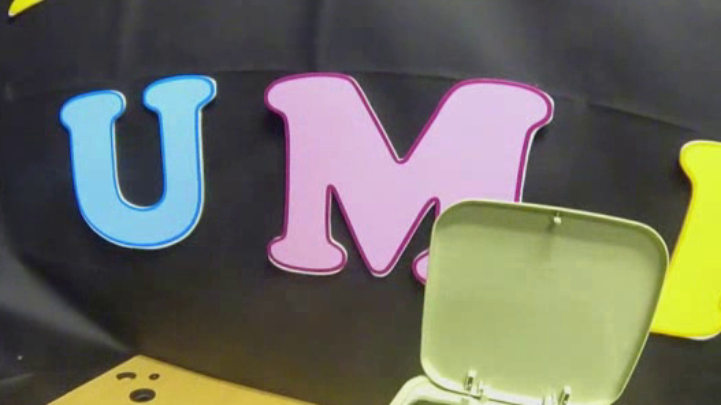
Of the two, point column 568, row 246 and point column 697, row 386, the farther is point column 697, row 386.
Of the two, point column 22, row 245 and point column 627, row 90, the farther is point column 22, row 245.
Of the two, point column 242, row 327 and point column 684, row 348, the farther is point column 242, row 327.
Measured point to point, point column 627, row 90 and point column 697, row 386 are 47.3 centimeters apart.
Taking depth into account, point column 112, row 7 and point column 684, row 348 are 105.2 centimeters apart.
